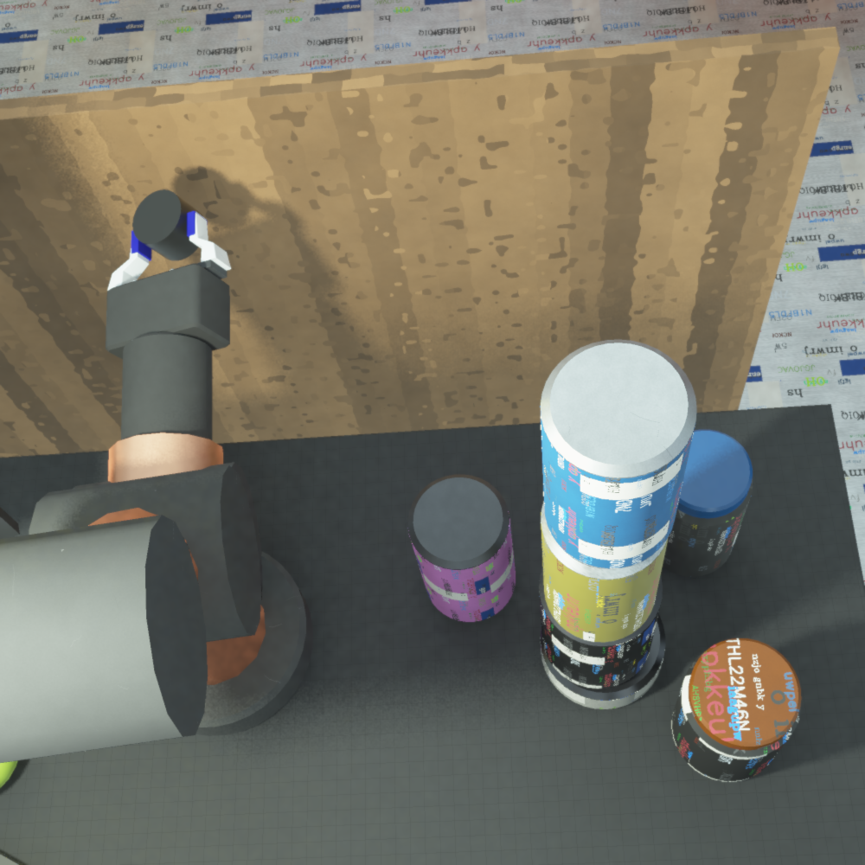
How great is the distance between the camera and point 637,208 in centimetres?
105.7

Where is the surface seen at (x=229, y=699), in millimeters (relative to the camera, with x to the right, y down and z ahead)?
(-139, 183, 847)

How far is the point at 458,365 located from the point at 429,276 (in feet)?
0.571

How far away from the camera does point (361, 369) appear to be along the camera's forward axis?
4.269 feet

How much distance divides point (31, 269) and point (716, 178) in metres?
0.609

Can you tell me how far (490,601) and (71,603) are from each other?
15.10 inches

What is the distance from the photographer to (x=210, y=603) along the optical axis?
2.293 ft

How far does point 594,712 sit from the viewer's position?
2.801 ft

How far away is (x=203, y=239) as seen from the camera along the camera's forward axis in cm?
91.4

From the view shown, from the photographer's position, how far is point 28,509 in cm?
96.4

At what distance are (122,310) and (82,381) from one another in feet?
1.446

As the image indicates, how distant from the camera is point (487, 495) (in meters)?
0.799

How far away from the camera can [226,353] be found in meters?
1.263

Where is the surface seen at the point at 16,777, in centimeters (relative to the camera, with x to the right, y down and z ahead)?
(-29.4, 24.4, 87.3)

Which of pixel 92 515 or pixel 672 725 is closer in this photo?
pixel 92 515

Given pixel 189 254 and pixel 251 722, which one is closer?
pixel 251 722

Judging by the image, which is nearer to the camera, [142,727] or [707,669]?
[142,727]
